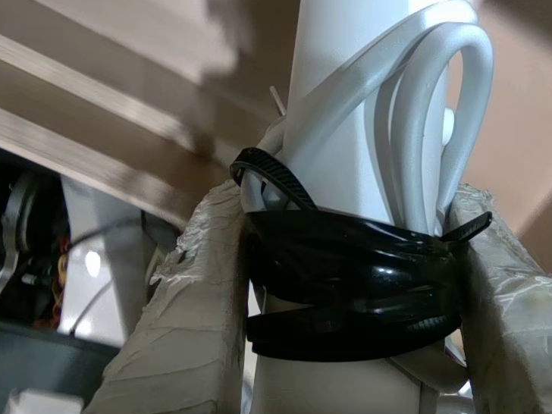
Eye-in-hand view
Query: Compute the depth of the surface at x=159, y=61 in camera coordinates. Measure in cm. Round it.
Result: 50 centimeters.
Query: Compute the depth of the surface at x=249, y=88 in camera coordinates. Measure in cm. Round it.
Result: 51 centimeters.
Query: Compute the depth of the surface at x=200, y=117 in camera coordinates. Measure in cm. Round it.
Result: 49 centimeters.
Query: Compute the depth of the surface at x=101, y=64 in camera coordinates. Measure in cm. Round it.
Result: 48 centimeters.
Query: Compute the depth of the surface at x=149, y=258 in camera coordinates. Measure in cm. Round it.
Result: 62 centimeters.
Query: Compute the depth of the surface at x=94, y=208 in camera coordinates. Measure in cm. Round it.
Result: 58 centimeters.
